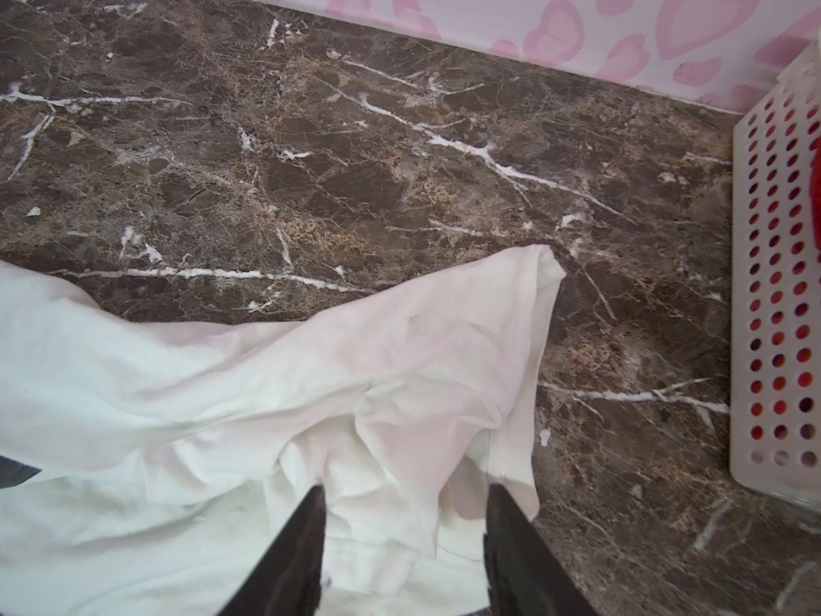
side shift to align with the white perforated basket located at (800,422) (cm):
23.3 right
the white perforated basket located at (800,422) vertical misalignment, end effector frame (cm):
5.9 down
